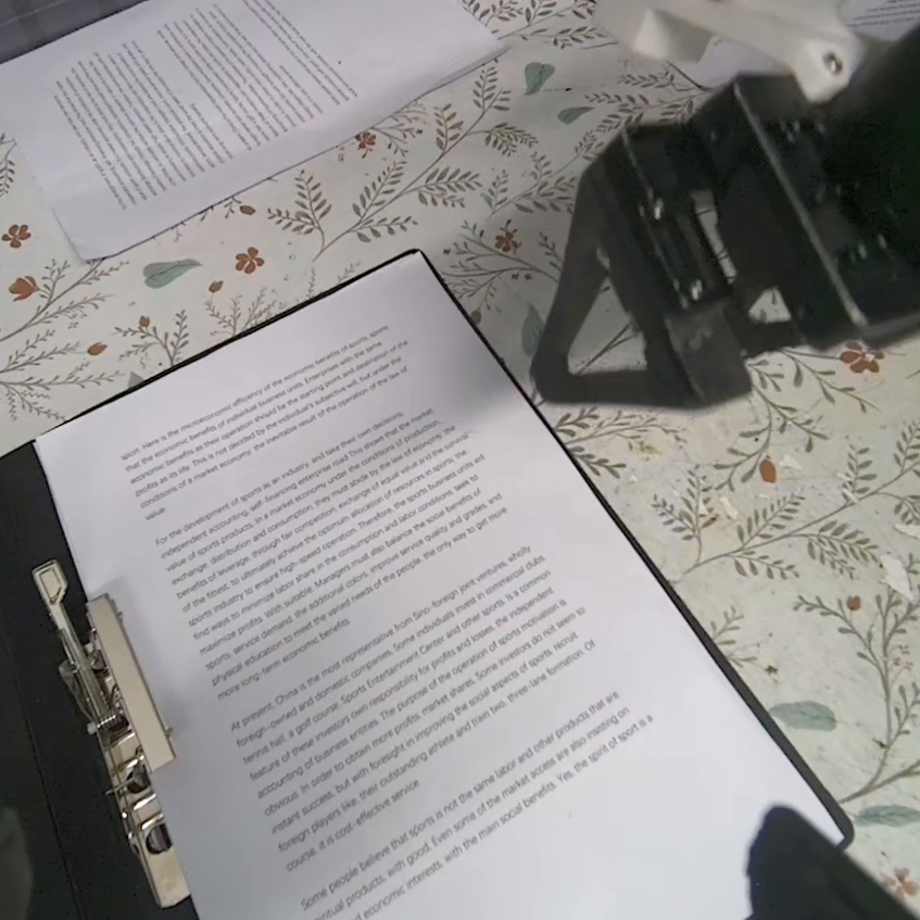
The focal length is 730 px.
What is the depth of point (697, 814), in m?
0.266
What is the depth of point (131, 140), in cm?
45.9
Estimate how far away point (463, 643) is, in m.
0.299
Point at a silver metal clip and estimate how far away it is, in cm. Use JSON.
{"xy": [104, 680], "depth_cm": 29.6}
